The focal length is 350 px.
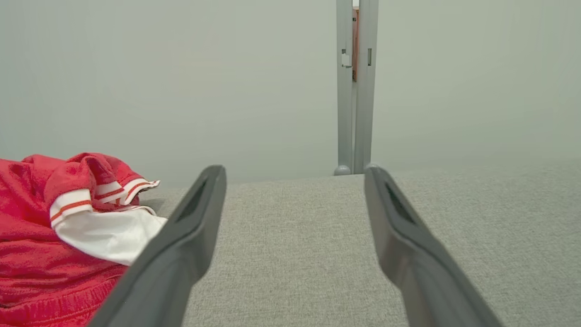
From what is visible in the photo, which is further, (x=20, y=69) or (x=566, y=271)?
(x=20, y=69)

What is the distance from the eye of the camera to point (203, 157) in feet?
2.59

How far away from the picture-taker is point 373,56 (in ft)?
2.37

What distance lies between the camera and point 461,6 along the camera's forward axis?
690 mm

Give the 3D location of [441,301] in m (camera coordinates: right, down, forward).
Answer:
(0.030, 0.027, 0.069)

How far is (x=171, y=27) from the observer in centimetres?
67.4

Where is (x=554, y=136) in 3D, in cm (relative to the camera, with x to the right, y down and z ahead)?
(62.7, -6.3, 82.4)

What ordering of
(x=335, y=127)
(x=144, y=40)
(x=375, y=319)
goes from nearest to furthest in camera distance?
(x=375, y=319) < (x=144, y=40) < (x=335, y=127)

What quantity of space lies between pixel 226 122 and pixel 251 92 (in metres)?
0.09

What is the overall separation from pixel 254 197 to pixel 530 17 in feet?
2.26

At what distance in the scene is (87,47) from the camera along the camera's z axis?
2.220 ft

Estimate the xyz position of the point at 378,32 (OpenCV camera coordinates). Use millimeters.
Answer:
(179, -268, 703)

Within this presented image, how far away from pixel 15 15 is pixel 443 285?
0.87m

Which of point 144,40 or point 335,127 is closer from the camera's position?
point 144,40

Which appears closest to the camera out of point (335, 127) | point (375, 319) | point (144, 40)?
point (375, 319)

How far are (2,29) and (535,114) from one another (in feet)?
3.79

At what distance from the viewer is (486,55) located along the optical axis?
2.408ft

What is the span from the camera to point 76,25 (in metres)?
0.66

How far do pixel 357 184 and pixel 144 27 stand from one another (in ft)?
1.71

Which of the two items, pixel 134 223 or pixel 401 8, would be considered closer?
pixel 134 223

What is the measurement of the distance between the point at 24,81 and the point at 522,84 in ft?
3.53

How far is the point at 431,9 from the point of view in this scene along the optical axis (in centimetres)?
69.0

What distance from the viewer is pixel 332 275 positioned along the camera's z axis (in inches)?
12.16
